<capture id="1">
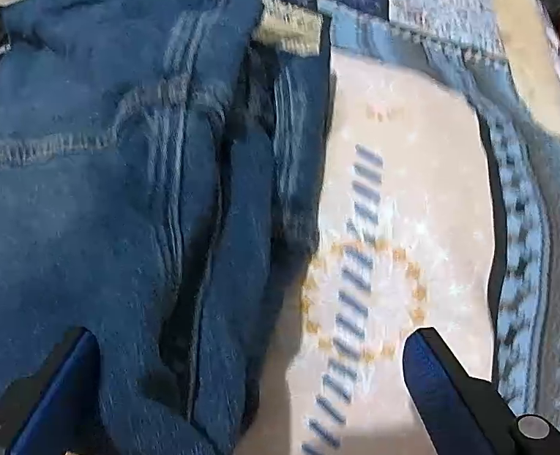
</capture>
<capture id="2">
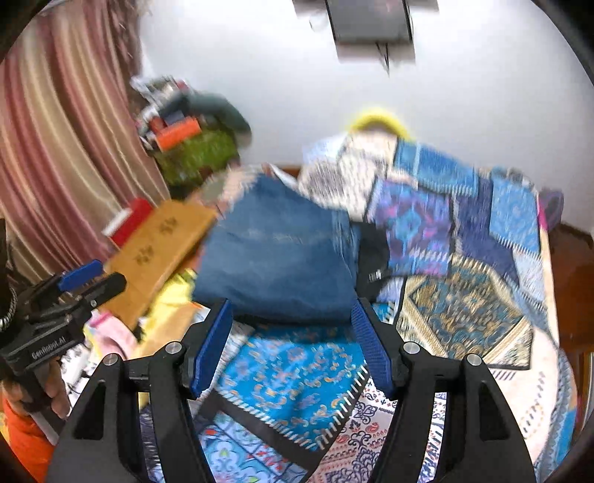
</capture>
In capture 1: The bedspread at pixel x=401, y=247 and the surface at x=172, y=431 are 119 mm apart.
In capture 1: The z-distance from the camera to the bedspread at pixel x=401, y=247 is 189 mm.
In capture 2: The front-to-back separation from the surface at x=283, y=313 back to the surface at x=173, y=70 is 949 mm.
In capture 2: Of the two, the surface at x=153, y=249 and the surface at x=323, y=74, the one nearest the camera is the surface at x=153, y=249.
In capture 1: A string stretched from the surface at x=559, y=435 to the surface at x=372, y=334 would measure 110 mm.
